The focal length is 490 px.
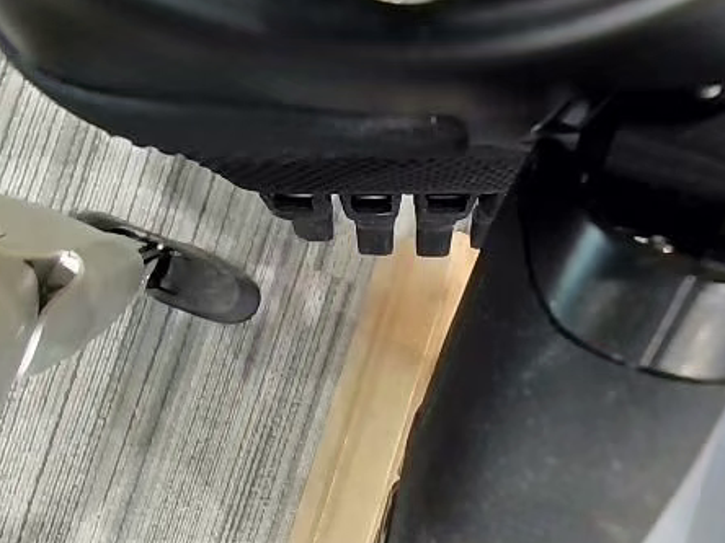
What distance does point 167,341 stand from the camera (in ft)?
1.795

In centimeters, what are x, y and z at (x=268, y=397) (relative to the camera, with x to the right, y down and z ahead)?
(-10.5, 14.3, 57.4)

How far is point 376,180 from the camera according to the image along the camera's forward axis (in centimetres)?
9.4

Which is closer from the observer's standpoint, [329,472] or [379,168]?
[379,168]

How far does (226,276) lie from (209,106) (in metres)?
0.488

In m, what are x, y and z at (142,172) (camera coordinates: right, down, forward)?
(-0.220, -0.101, 0.531)

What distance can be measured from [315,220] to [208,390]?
1.523ft

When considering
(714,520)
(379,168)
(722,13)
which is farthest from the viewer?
(714,520)

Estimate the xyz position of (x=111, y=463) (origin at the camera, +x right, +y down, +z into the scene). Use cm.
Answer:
(-26.0, 20.2, 54.4)

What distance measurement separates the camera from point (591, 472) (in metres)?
0.058

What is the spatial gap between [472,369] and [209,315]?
0.503 metres

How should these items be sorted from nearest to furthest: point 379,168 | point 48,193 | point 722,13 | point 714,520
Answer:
point 722,13 → point 379,168 → point 714,520 → point 48,193

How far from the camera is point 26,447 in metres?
0.525

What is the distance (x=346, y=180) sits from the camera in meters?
0.096

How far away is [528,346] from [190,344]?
0.540m

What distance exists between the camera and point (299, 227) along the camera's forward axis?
0.498ft

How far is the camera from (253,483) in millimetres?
578

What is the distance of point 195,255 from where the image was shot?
52.3 cm

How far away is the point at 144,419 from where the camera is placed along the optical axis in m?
0.549

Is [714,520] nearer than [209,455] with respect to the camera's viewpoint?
Yes

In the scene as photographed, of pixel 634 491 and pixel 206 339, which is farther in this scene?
pixel 206 339

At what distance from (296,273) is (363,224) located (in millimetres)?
419

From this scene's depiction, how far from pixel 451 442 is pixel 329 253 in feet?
1.697
